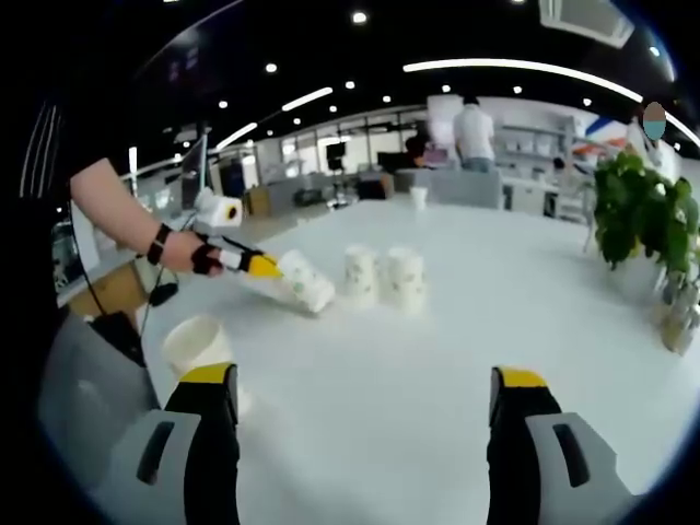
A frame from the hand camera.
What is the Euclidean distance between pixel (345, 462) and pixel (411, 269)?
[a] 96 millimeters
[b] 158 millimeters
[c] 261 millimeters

[c] 261 millimeters

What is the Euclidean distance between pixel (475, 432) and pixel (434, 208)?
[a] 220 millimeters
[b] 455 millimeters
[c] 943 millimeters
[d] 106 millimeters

[c] 943 millimeters

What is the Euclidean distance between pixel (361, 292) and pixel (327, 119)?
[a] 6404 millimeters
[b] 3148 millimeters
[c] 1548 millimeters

[a] 6404 millimeters

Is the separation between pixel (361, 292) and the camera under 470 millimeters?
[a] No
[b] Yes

[b] Yes

